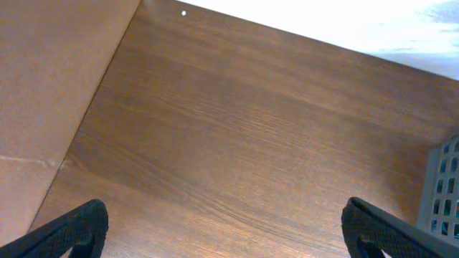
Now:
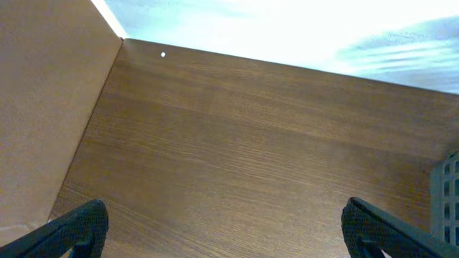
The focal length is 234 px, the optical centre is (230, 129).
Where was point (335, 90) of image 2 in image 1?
[349, 67]
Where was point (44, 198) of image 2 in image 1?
[61, 140]
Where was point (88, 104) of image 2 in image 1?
[106, 54]
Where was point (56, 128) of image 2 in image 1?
[76, 73]
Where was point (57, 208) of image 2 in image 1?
[71, 151]
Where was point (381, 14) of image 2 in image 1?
out of view
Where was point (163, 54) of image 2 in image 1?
[183, 13]
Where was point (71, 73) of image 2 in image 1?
[93, 19]
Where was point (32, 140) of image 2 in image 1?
[54, 80]
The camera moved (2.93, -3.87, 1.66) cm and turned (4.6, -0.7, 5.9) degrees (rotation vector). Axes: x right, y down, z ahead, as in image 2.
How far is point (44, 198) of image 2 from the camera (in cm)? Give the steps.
In image 1: (61, 140)
Lens distortion: small
Without the rotation = (61, 140) rotated by (-4.6, 0.7, -5.9) degrees = (67, 176)
Disparity in x = 67 - 44 = 23 px
Pixels from centre = 67 - 230 = -163 px
Depth = (focal length * move right - pixels from centre * move ahead) / disparity = (234 * 2.93 - (-163) * 1.66) / 23 = (685.62 - (-270.58)) / 23 = 956.2 / 23 = 41.6 cm
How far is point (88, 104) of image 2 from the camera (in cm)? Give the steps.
In image 1: (106, 54)
Lens distortion: small
Without the rotation = (106, 54) rotated by (-4.6, 0.7, -5.9) degrees = (106, 87)
Disparity in x = 106 - 88 = 18 px
Pixels from centre = 106 - 230 = -124 px
Depth = (focal length * move right - pixels from centre * move ahead) / disparity = (234 * 2.93 - (-124) * 1.66) / 18 = (685.62 - (-205.84)) / 18 = 891.46 / 18 = 49.5 cm
